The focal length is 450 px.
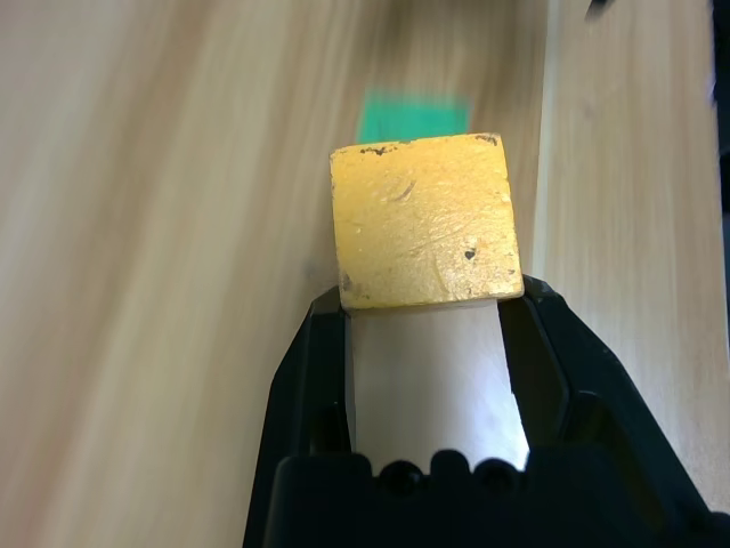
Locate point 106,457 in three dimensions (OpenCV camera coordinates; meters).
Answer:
(-0.128, 0.090, 0.221)

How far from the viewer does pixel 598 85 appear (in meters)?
0.256

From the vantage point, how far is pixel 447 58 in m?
0.271

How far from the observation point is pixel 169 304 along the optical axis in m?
0.242

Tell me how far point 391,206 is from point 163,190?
0.657 feet

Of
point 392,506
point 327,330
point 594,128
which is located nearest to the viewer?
point 392,506

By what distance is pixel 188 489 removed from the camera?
0.704 ft

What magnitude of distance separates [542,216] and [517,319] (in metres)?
0.144

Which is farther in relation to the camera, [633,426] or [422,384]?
[422,384]

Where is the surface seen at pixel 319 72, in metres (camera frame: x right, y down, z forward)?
(-0.028, -0.125, 0.276)

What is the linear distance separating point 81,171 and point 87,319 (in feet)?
0.303

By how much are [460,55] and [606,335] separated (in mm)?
181

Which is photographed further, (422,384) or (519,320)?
(422,384)

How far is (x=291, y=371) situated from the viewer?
0.093 meters

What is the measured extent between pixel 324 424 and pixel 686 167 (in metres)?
0.250

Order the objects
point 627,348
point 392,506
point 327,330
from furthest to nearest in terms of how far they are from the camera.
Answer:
point 627,348
point 327,330
point 392,506

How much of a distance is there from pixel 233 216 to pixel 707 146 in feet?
0.853

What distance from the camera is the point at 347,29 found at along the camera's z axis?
0.931 feet

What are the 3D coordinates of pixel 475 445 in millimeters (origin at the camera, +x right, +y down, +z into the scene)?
(51, 78, 208)

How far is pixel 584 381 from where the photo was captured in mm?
83

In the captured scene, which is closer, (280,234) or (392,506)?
(392,506)

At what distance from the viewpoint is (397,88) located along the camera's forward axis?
26.8cm

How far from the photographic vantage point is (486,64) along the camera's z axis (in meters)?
0.267
